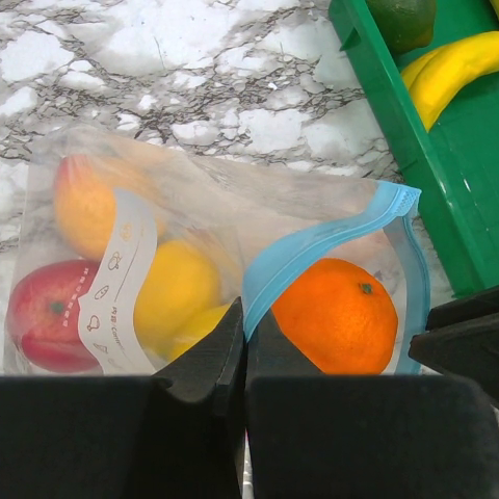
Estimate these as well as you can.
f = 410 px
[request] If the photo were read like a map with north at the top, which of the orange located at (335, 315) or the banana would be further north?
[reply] the banana
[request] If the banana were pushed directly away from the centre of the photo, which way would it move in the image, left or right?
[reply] right
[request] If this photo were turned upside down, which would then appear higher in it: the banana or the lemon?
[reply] the lemon
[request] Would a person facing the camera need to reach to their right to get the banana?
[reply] no
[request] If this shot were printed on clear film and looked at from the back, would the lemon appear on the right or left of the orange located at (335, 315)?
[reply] right
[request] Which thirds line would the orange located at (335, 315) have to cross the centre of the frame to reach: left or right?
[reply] left
